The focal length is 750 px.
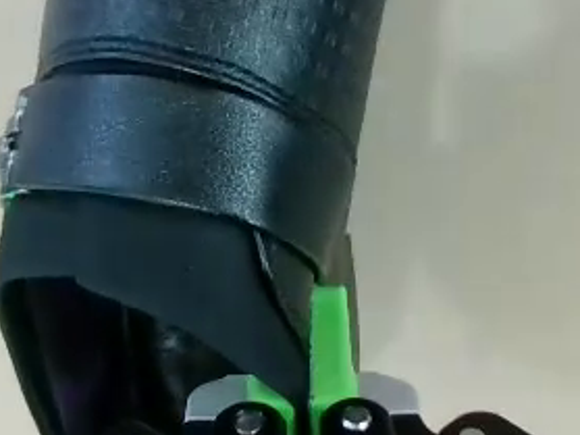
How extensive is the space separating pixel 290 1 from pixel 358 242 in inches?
6.37

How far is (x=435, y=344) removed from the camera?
27.8 cm

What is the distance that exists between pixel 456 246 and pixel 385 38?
0.08 m

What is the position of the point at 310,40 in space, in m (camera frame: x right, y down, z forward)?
(0.003, -0.029, 0.120)

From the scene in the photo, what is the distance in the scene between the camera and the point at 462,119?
0.815ft

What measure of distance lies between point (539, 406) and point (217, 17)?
0.22 meters

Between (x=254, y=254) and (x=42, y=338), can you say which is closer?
(x=254, y=254)

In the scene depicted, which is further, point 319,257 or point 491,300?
point 491,300

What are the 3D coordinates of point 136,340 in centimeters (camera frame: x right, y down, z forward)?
(-3.2, 2.6, 15.5)

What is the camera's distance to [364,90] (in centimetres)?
13.5

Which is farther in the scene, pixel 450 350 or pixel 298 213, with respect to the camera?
pixel 450 350

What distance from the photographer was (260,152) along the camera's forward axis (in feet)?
0.38

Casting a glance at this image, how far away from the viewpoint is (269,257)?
0.382 ft

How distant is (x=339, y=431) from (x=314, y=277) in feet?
0.10

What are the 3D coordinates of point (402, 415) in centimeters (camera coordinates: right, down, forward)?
(1.7, 3.0, 11.2)

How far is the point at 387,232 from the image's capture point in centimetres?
26.8

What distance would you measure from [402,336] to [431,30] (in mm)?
114

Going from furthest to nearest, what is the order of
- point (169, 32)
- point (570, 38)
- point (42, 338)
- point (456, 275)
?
point (456, 275) → point (570, 38) → point (42, 338) → point (169, 32)

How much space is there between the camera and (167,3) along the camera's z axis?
0.374ft

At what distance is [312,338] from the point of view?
0.413ft

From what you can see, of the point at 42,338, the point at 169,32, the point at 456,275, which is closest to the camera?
the point at 169,32

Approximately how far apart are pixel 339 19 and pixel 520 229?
0.513 ft

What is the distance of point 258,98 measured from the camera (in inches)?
4.55
